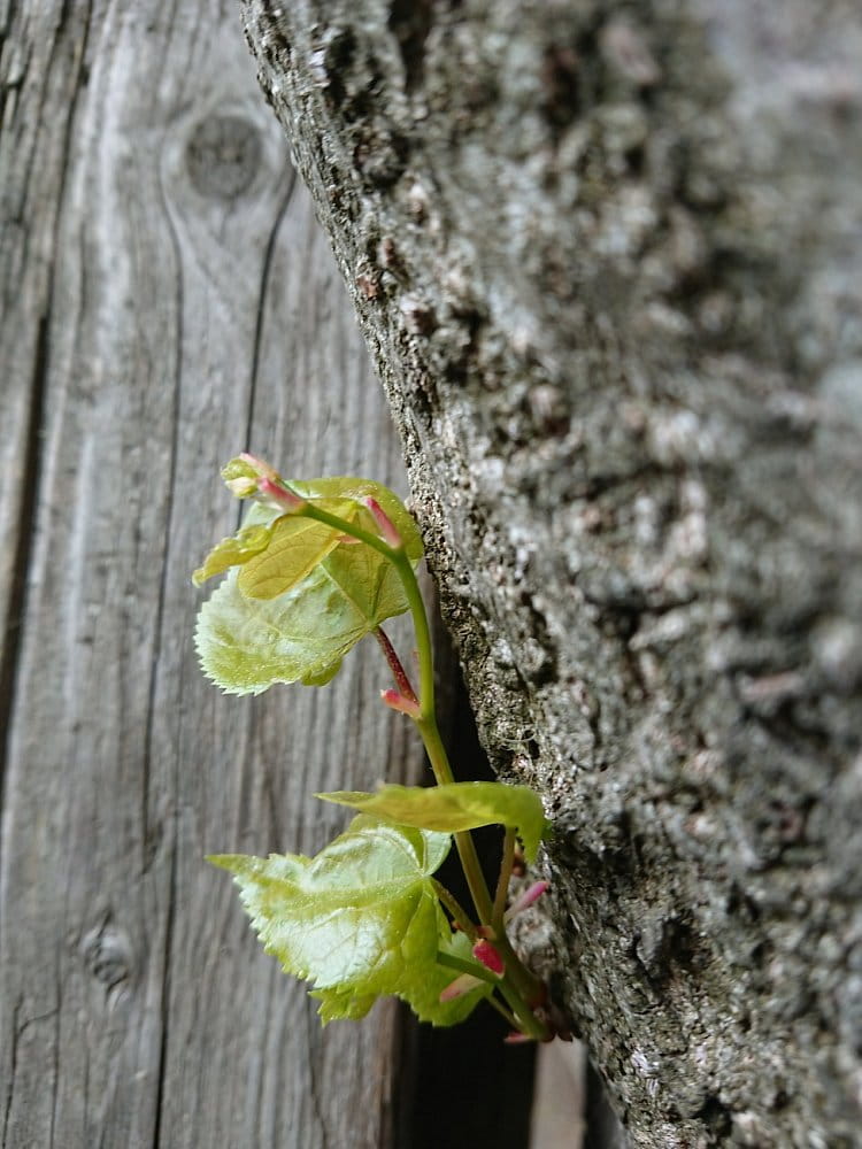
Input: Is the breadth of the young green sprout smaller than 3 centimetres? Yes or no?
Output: No.
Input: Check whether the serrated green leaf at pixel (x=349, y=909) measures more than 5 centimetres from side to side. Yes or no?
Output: No.
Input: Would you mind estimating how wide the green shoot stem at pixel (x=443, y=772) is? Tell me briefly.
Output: The estimated width of the green shoot stem at pixel (x=443, y=772) is 0.3 centimetres.
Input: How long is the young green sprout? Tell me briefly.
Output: Taking its longest dimension, the young green sprout measures about 11.2 centimetres.
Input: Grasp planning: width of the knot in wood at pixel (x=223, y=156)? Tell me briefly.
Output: The real width of the knot in wood at pixel (x=223, y=156) is roughly 2.1 centimetres.
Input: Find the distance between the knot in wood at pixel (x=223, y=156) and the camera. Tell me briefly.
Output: Along the camera's viewing axis, the knot in wood at pixel (x=223, y=156) is 36.1 centimetres out.
